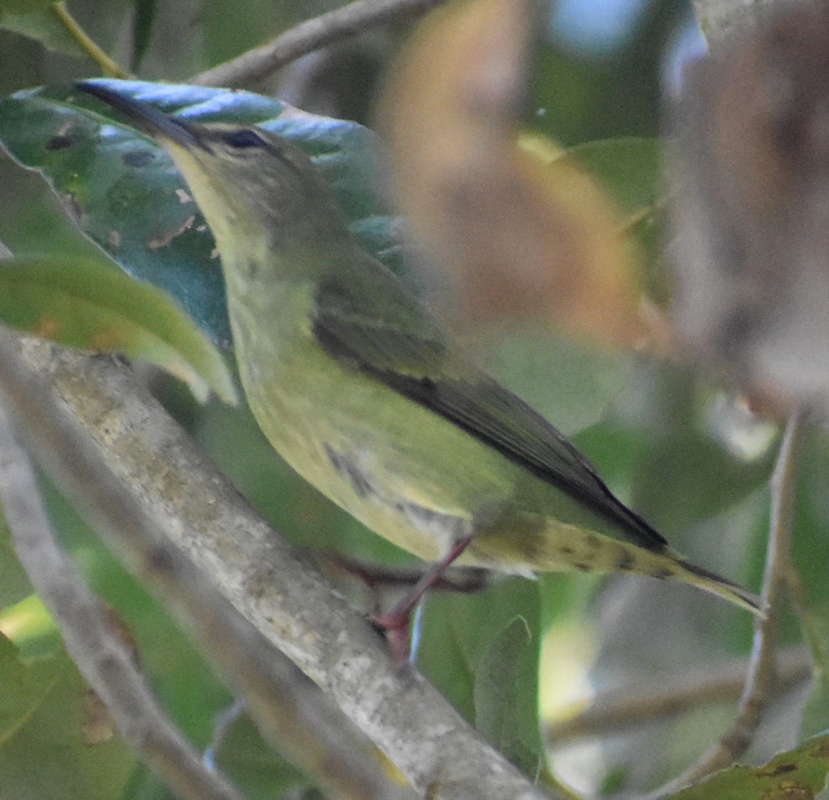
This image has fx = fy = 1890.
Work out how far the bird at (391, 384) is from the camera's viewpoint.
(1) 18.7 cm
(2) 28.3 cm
2
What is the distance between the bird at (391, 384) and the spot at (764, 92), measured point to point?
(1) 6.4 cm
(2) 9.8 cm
2
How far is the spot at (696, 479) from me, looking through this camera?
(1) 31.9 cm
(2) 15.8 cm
1
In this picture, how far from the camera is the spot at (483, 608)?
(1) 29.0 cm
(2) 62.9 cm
1
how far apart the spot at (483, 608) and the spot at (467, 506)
2.0 cm.
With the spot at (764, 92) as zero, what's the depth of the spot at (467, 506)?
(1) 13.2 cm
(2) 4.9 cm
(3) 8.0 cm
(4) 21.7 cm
3
